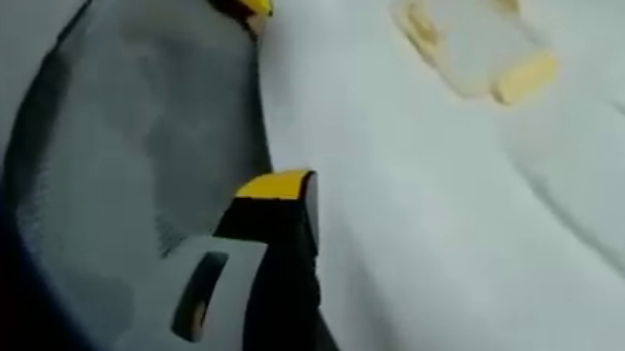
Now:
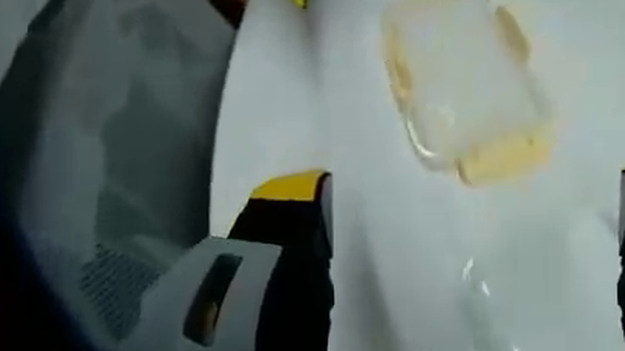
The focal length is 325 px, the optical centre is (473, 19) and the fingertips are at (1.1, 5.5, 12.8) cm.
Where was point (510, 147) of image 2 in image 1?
[527, 73]
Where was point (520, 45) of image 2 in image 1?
[514, 3]
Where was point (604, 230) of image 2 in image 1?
[619, 116]
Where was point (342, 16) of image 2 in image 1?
[353, 7]
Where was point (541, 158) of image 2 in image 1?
[553, 77]
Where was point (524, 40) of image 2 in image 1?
out of view
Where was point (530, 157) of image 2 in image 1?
[545, 77]
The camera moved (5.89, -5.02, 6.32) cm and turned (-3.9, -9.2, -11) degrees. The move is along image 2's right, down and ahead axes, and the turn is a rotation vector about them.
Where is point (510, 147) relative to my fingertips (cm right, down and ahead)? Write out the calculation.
Same point in image 1: (527, 73)
Lens distortion: too large to triangulate
Estimated depth ≈ 21.6 cm
Right of the camera ≈ 2.6 cm
Down from the camera ≈ 9.0 cm
Offset = (right, down, depth) - fingertips = (2.6, 9.0, 21.6) - (1.1, 5.5, 12.8) = (1.5, 3.5, 8.8) cm
Is that point where the fingertips would close? no
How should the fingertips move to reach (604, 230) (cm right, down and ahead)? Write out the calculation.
Same point in image 1: (619, 116)
Lens distortion: too large to triangulate
Estimated depth ≈ 16.8 cm
Right of the camera ≈ 8.6 cm
Down from the camera ≈ 13.9 cm
Offset = (right, down, depth) - fingertips = (8.6, 13.9, 16.8) - (1.1, 5.5, 12.8) = (7.5, 8.4, 4.0) cm
Is that point where the fingertips would close? no
